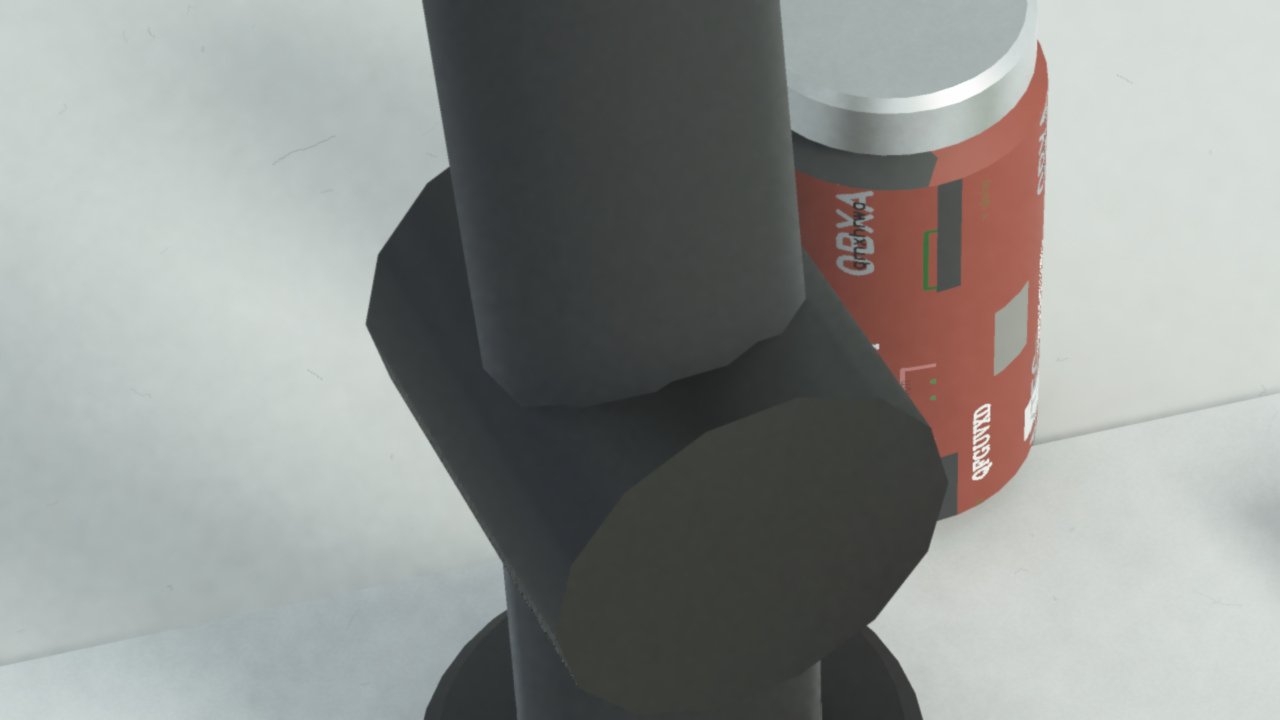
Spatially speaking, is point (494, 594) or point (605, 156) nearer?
point (605, 156)

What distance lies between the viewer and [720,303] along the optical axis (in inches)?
30.27

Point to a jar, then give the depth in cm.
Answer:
[931,206], 89.8 cm

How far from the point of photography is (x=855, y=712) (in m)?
0.898

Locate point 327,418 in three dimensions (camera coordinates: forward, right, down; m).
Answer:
(1.005, -0.066, 0.012)

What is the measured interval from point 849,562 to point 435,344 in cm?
8.0

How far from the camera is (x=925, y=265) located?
91.0 cm

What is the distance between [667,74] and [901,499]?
4.42 inches

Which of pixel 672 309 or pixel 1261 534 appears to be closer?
pixel 672 309

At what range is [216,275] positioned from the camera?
3.393ft

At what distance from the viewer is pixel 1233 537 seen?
96.9 centimetres

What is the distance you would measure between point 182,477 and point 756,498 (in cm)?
23.7

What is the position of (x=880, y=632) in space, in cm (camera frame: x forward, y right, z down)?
(95.6, 4.9, 5.5)

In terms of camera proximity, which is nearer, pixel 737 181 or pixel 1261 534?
pixel 737 181

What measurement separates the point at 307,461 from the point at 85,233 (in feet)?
0.284

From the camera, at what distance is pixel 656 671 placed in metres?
0.809

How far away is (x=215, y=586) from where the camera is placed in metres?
0.974

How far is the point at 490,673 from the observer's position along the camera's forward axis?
0.908 metres
